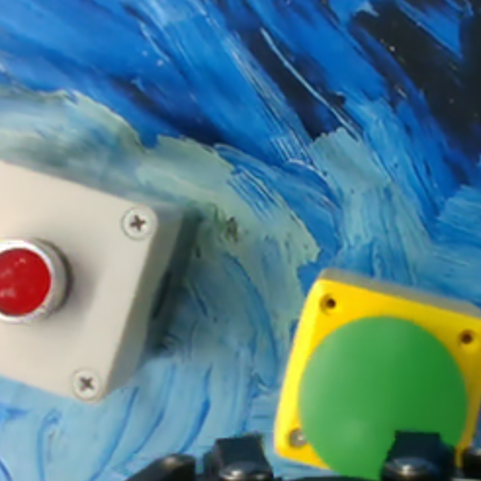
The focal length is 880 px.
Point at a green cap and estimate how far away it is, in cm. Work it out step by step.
Location: (382, 378)
Edges: (302, 425), (454, 363)
Span in the image = √((454 - 302)² + (425 - 363)²) = 164 px
True span ≈ 5.8 cm
Depth = focal length · true span / span in the image = 880 · 5.8 / 164 = 31.1 cm
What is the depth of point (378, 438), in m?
0.311
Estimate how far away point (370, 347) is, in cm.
31.1
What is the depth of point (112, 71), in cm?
39.6
